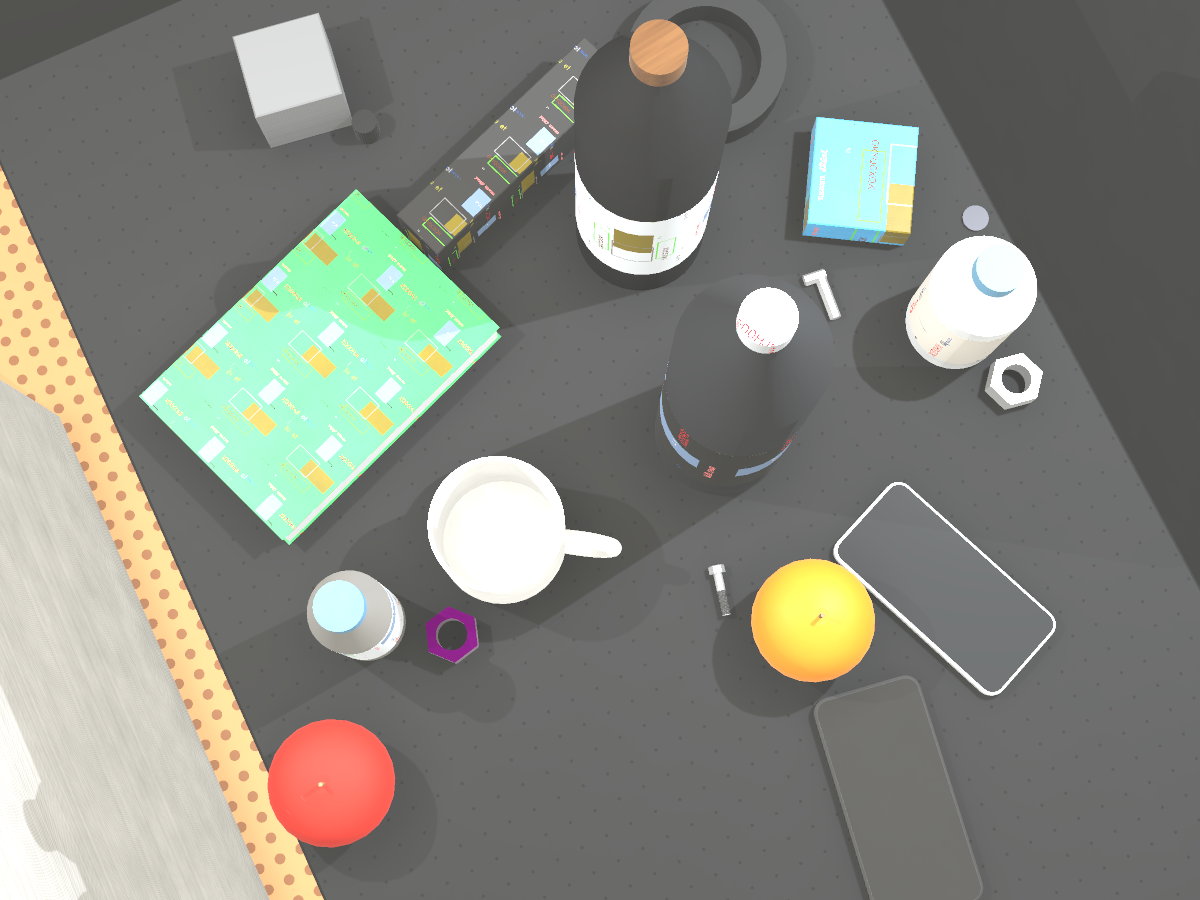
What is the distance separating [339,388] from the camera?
1.127 metres

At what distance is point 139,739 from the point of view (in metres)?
1.652

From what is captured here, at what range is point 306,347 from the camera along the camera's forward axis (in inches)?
44.56

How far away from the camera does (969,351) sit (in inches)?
43.66

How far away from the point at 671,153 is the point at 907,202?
0.924 feet

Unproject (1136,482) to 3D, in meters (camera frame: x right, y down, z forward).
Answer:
(0.361, 0.022, 1.149)

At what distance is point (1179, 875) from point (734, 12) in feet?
2.125

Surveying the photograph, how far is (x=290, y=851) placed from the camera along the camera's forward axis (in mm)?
1894

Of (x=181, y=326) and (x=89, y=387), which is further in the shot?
(x=89, y=387)

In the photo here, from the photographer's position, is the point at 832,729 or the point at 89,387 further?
the point at 89,387

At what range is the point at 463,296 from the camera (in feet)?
3.736

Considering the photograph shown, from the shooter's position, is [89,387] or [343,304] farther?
[89,387]

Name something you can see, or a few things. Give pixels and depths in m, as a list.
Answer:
- nut (1027,373): 1.149 m

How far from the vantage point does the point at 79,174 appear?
1179 millimetres

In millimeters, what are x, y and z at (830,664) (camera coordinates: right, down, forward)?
(144, 134, 1066)

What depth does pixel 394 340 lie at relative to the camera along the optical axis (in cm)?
113.3

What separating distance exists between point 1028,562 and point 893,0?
0.875m

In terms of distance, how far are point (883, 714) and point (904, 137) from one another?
0.388m
